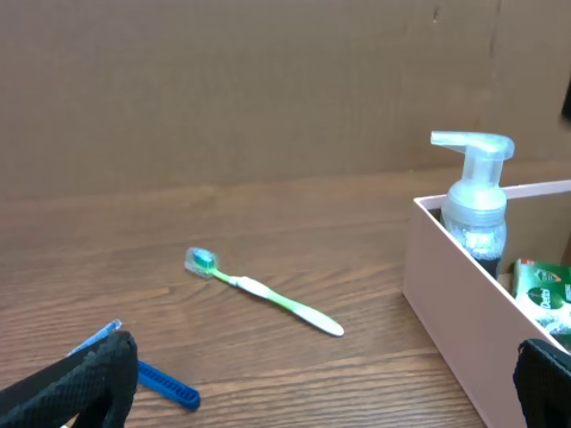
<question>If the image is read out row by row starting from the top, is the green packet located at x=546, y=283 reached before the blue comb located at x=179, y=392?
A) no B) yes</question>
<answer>B</answer>
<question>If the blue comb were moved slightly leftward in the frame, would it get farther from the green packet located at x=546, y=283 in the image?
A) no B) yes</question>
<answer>B</answer>
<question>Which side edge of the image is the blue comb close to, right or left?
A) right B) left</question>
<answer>B</answer>
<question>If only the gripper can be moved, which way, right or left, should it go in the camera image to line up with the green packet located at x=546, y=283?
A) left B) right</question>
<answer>B</answer>
